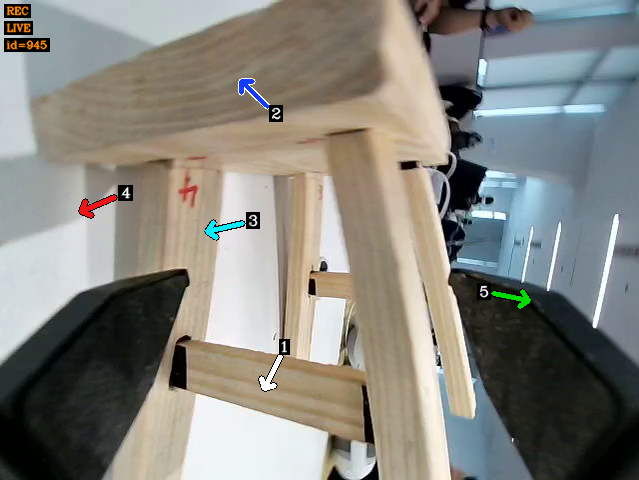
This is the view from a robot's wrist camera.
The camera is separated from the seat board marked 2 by 7.4 cm.
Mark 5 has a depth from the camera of 6.5 cm.
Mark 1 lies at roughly 12.2 cm from the camera.
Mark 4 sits 13.5 cm from the camera.
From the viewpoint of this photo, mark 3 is 13.9 cm away.
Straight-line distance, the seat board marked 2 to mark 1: 10.7 cm.
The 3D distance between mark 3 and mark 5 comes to 12.3 cm.
